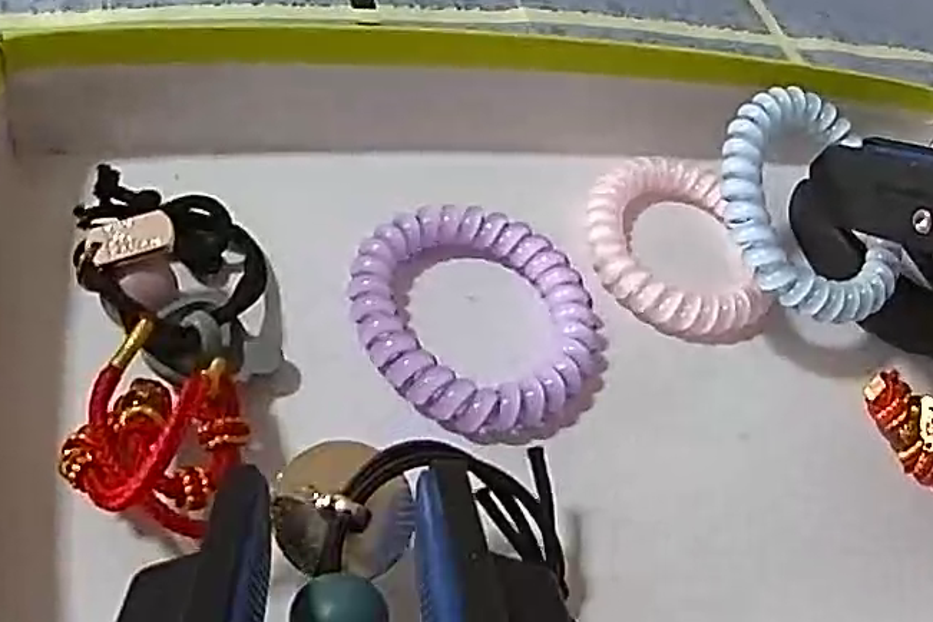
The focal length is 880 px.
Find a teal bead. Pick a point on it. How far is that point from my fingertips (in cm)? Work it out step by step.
Where the fingertips would meet: pixel (335, 493), depth: about 13.1 cm
Teal bead: pixel (337, 618), depth: about 11.1 cm
Ahead = object depth - fingertip depth = 11.1 - 13.1 = -2.0 cm
Right of the fingertips: about 0.0 cm
Down from the fingertips: about 1.2 cm
Distance = sqrt(ahead^2 + right^2 + down^2) = sqrt((-2.0)^2 + 0.0^2 + 1.2^2) = 2.3 cm
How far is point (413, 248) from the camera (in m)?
0.19
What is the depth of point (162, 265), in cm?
16.0
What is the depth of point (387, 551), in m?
0.12
